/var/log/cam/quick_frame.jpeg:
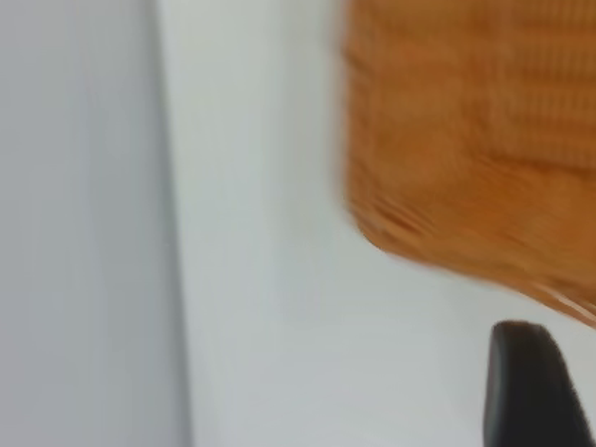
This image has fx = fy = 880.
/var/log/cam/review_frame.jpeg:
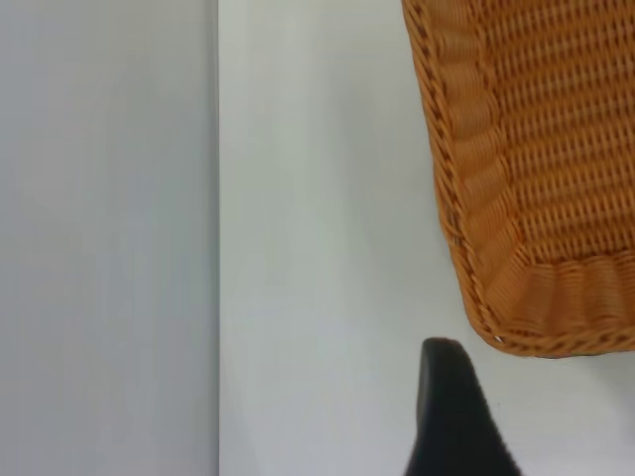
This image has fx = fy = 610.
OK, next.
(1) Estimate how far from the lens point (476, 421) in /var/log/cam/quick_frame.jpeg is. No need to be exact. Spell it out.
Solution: forty-eight centimetres
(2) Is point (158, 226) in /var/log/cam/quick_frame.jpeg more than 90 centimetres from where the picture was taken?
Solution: no
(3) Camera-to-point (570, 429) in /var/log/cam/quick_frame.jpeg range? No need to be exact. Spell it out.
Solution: ten centimetres
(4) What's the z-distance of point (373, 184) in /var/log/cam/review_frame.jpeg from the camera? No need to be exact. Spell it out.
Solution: fifty-five centimetres
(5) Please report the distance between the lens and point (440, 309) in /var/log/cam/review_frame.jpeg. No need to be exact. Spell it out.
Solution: fifty-three centimetres
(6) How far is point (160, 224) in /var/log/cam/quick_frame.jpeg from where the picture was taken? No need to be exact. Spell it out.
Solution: fifty-eight centimetres
